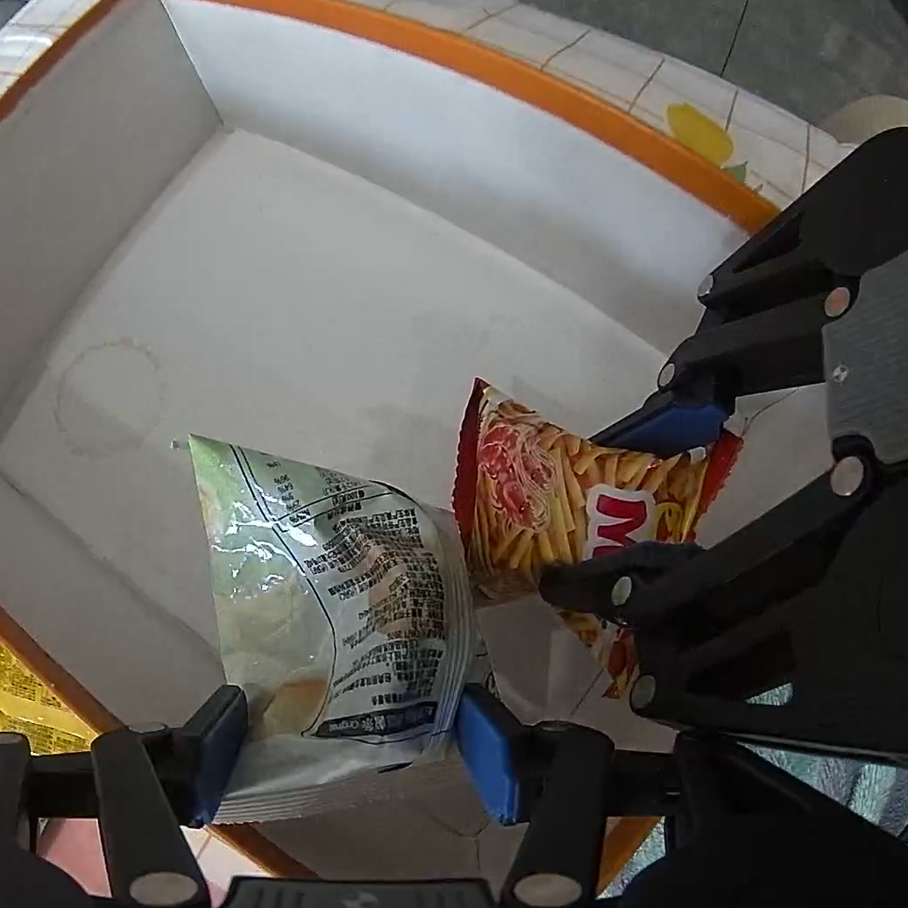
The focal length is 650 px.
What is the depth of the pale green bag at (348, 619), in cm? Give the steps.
Physical span ≈ 6.0 cm
Endpoints: (217, 630), (474, 610)
Span in the image = sqrt((474 - 217)^2 + (630 - 610)^2) = 258 px
Distance from the camera = focal length * physical span / span in the image = 650 * 6.0 / 258 = 15.1 cm
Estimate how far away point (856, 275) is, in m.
0.095
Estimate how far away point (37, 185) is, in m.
0.222
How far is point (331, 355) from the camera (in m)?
0.274
